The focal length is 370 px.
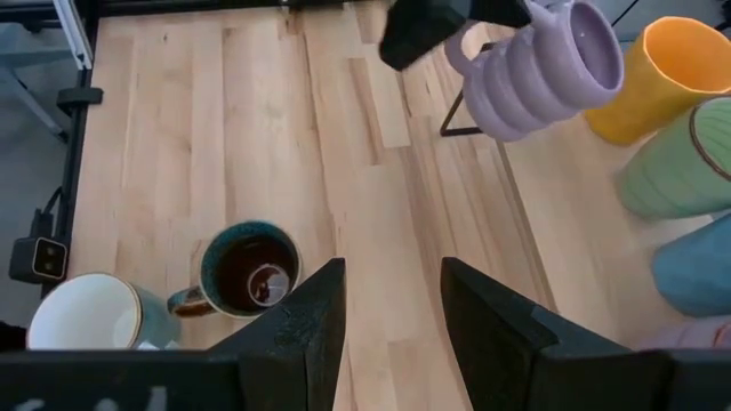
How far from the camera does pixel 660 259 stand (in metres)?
0.348

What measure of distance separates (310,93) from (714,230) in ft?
1.664

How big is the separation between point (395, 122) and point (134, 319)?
0.421 metres

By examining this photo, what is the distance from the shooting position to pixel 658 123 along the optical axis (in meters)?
0.360

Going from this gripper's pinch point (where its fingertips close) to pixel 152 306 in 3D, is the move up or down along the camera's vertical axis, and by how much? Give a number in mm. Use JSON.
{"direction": "down", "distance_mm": 79}

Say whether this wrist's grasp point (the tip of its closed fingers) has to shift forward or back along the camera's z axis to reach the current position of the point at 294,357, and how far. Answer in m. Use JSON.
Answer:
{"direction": "back", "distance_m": 0.054}

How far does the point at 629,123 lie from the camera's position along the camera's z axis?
373mm

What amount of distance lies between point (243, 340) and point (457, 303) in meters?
0.053

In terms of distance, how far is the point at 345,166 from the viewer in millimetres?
539

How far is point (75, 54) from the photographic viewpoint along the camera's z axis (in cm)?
56.7

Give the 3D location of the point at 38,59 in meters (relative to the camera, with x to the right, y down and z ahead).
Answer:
(-1.237, -0.563, 1.398)

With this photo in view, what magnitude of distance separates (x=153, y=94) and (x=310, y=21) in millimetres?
284

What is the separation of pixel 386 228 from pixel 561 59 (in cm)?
30.0

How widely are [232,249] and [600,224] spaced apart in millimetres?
381

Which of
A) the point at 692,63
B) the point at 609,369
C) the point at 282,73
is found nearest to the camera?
the point at 609,369

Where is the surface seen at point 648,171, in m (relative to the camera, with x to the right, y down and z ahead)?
(0.258, -0.033, 0.333)

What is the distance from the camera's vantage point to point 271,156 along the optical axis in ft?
1.759

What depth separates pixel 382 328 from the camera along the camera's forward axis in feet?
1.503

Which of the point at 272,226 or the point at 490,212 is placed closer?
the point at 272,226

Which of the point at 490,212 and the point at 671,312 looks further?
the point at 490,212

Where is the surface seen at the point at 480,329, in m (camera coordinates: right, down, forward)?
(0.025, 0.026, 0.079)

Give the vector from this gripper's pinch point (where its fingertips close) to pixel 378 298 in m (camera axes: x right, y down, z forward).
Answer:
(0.009, 0.097, 0.362)

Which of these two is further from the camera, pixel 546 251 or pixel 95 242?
pixel 95 242

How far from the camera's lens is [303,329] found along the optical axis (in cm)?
6.4

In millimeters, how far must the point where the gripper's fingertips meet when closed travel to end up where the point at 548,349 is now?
55

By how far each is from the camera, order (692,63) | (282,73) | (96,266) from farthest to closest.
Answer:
(282,73), (96,266), (692,63)

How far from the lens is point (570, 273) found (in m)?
0.348
